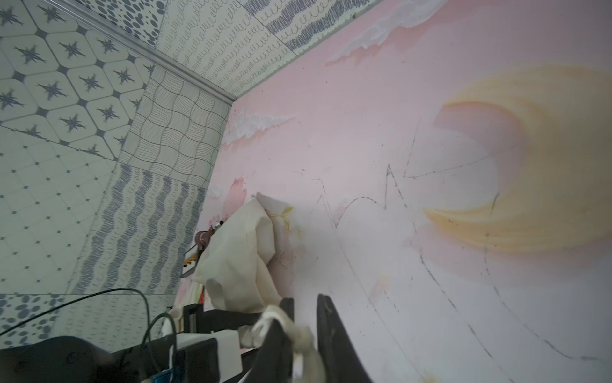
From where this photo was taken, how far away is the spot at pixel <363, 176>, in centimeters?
approx. 28 cm
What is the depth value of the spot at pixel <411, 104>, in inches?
approx. 10 in
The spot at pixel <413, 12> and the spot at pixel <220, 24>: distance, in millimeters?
approx. 441 mm
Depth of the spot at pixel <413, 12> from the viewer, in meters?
approx. 0.29 m
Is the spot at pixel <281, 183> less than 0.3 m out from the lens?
no
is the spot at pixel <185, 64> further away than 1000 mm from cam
no
